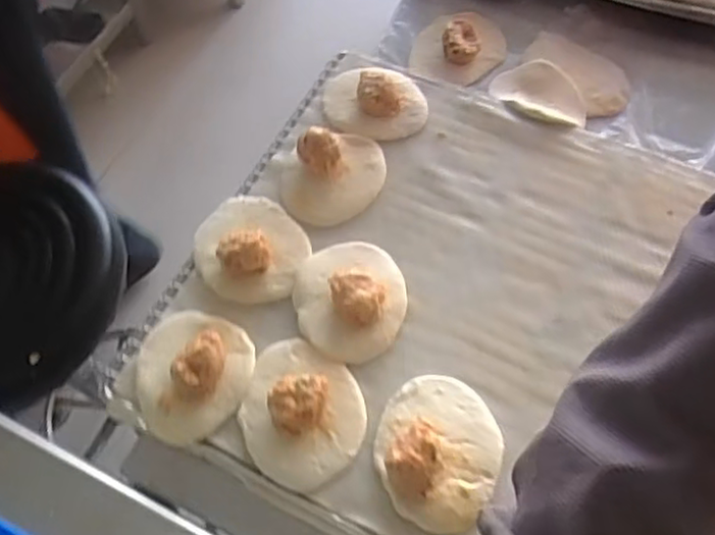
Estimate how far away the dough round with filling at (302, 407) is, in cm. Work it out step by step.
Edges: (340, 363), (267, 479)
True span ≈ 10.0 cm
Span in pixels = √((340 − 267)² + (479 − 363)²) = 137 px
Focal length ≈ 690 px
Depth = focal length × true span / span in pixels = 690 × 10.0 / 137 = 50.4 cm
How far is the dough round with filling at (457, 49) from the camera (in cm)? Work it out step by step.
Edges: (410, 53), (506, 53)
True span ≈ 10.0 cm
Span in pixels = 506 − 410 = 96 px
Depth = focal length × true span / span in pixels = 690 × 10.0 / 96 = 71.9 cm
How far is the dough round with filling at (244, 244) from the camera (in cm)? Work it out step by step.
Edges: (193, 250), (312, 250)
True span ≈ 9.9 cm
Span in pixels = 312 − 193 = 119 px
Depth = focal length × true span / span in pixels = 690 × 9.9 / 119 = 57.4 cm
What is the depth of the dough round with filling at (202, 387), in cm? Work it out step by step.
Edges: (187, 310), (187, 446)
True span ≈ 10.2 cm
Span in pixels = 446 − 310 = 136 px
Depth = focal length × true span / span in pixels = 690 × 10.2 / 136 = 51.7 cm
